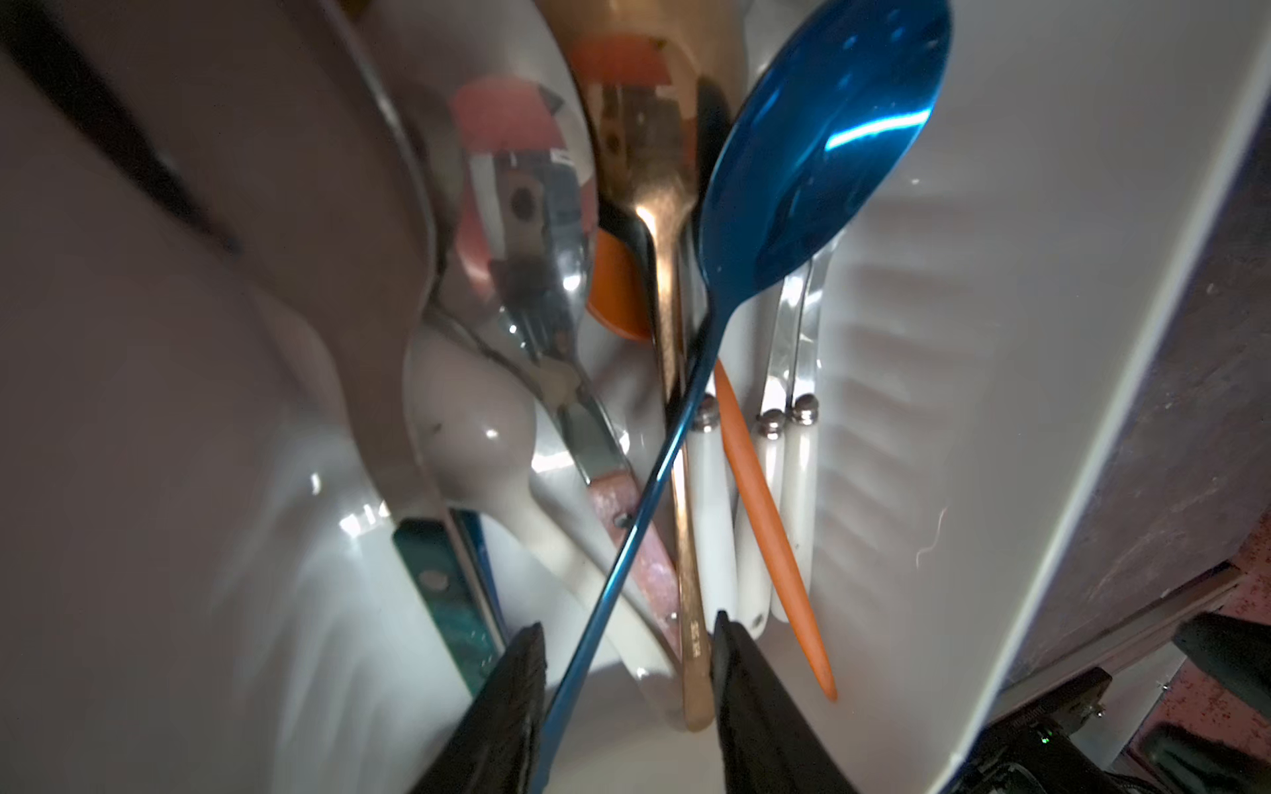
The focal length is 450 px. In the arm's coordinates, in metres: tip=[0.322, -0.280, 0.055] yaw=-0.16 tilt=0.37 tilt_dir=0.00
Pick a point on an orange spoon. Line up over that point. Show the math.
Orange spoon: at (615, 304)
Where the gripper would land: (595, 555)
Offset right in the image: about 0.007 m
Offset up in the image: about 0.063 m
Image right, in the arm's axes = (cos(yaw), sin(yaw)) = (cos(-0.16), sin(-0.16)) = (0.987, -0.159)
Image up, in the arm's axes = (-sin(yaw), cos(yaw)) = (0.159, 0.987)
Move = offset right * image right + offset up * image up = 0.007 * (0.987, -0.159) + 0.063 * (0.159, 0.987) = (0.017, 0.061) m
Goal = tip + move = (0.322, -0.280) + (0.017, 0.061) = (0.339, -0.219) m
Length of the move = sqrt(0.017^2 + 0.061^2) = 0.063 m
Lined up before the move (within 0.02 m)? 0.063 >= 0.02, so no
